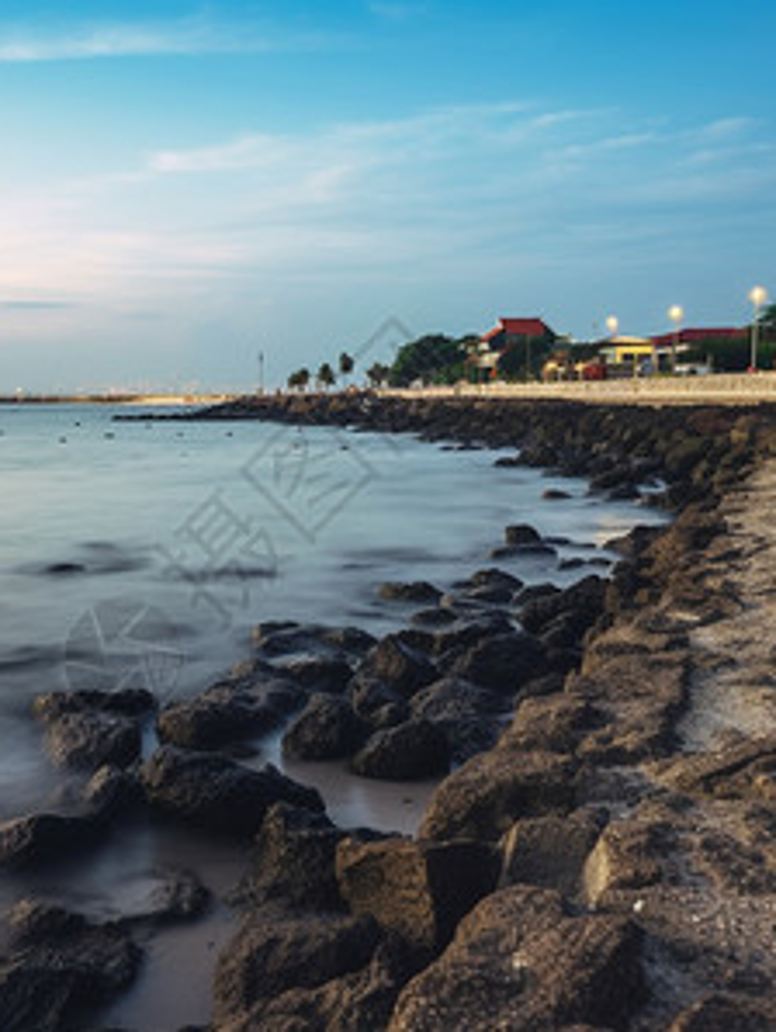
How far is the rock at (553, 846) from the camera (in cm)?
306.1
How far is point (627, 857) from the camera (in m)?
2.947
